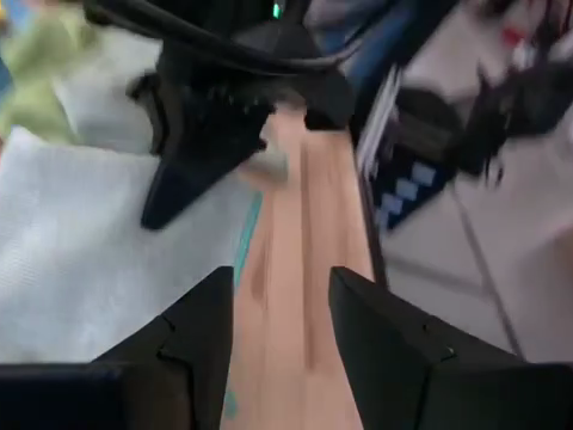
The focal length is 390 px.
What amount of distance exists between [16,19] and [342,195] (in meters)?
0.451

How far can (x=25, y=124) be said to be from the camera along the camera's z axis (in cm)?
34.6

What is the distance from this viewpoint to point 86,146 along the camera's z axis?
1.246ft

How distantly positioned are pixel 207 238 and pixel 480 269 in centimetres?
226.7

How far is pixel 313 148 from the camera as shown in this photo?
58.3cm

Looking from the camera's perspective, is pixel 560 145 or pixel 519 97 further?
pixel 560 145

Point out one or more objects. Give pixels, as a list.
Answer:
- towel [72,263]

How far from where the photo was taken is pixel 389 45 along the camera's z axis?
553 millimetres

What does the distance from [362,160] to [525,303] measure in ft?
6.775

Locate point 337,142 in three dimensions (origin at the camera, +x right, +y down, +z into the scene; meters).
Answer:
(0.079, -0.115, 0.624)

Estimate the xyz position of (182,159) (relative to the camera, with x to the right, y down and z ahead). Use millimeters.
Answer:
(-60, -32, 216)

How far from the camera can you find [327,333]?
38.8cm

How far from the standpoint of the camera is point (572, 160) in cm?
414.3

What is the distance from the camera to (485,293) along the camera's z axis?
2084 mm

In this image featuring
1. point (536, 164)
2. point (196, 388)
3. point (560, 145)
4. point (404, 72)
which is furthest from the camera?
point (560, 145)

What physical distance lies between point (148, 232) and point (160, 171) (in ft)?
0.123

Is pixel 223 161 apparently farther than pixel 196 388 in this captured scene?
Yes

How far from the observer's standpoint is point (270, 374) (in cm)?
33.2
